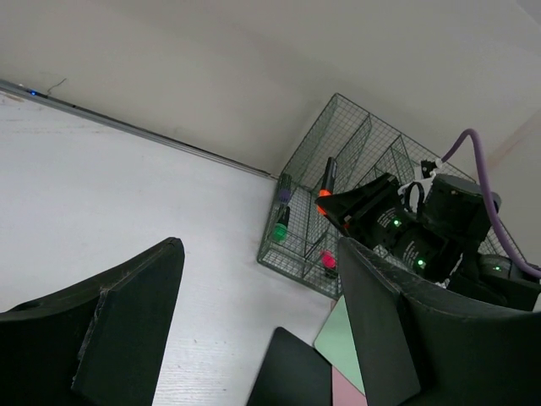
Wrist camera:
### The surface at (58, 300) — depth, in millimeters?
78

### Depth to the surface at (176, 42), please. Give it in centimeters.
60.5

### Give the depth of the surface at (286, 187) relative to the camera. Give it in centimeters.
78.0

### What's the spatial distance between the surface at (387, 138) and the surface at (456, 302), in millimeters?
785

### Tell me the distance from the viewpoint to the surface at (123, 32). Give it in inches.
22.9

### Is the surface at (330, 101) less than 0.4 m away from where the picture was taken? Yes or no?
No

